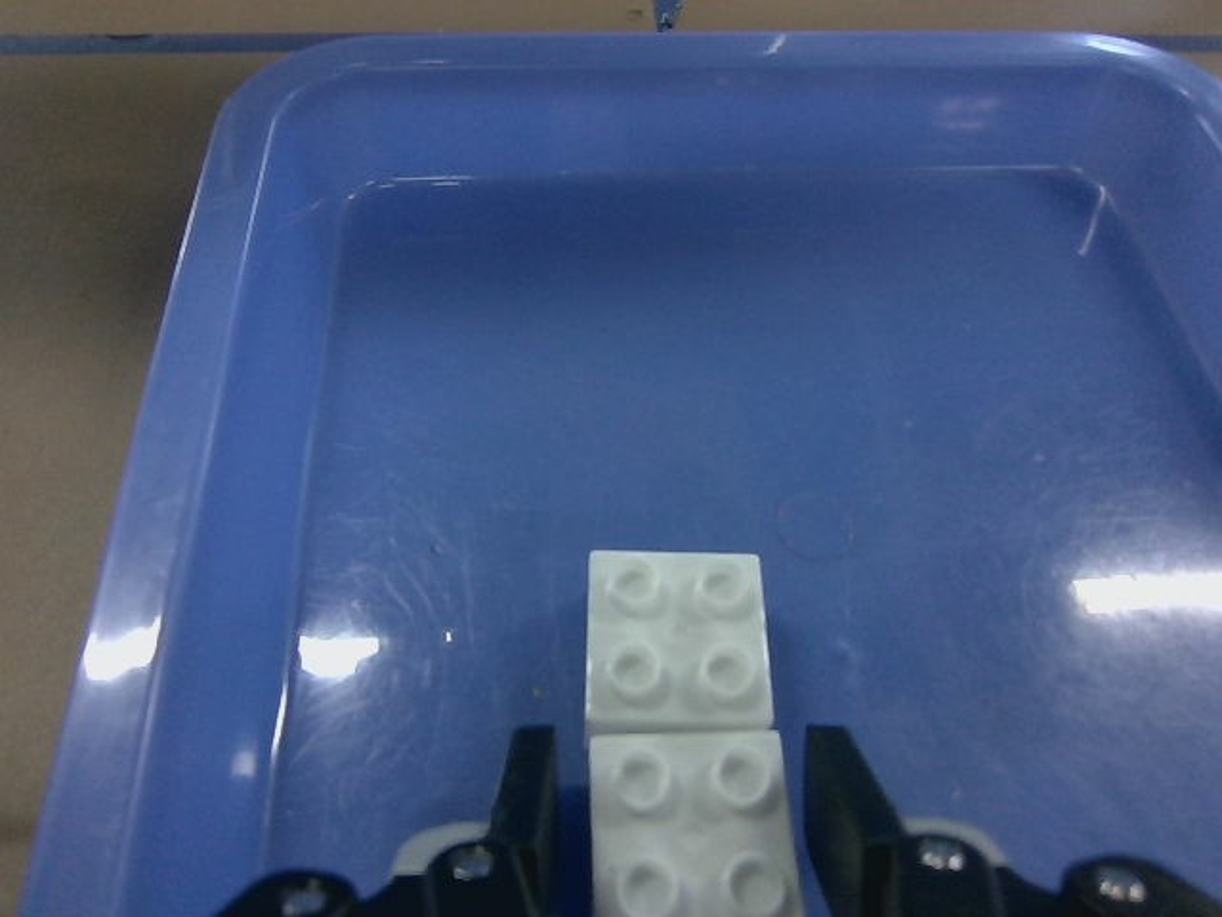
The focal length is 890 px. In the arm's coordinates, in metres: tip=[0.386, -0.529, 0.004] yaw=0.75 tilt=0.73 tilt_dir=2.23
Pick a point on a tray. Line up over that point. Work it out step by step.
Tray: at (850, 310)
Where the gripper would land: (681, 780)
Gap right in the image ≈ 0.051 m
Gap up in the image ≈ 0.119 m
Image right, in the arm's axes = (cos(yaw), sin(yaw)) = (cos(0.75), sin(0.75)) = (0.732, 0.682)
Image up, in the arm's axes = (-sin(yaw), cos(yaw)) = (-0.682, 0.732)
Move = gap right × image right + gap up × image up = 0.051 × (0.732, 0.682) + 0.119 × (-0.682, 0.732) = (-0.044, 0.122) m
Target = tip + move = (0.386, -0.529) + (-0.044, 0.122) = (0.342, -0.407) m
Length of the move = √((-0.044)² + 0.122²) = 0.130 m
Already lined up (within 0.02 m)? 0.130 ≥ 0.02, so no
